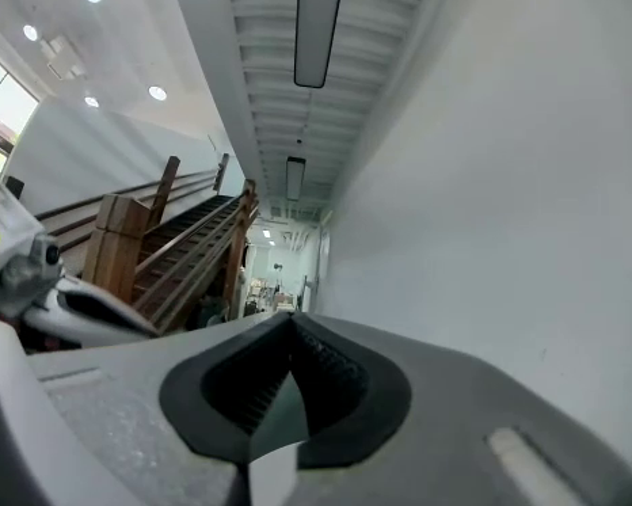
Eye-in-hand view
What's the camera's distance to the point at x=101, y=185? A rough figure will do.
181 centimeters
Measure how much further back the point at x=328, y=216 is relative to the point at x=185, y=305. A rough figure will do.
172 centimeters
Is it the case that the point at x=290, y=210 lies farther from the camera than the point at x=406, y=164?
Yes
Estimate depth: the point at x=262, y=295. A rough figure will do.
406 centimeters
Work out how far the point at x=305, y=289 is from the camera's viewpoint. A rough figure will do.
416 centimeters
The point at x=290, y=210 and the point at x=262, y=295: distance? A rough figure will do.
177 centimeters
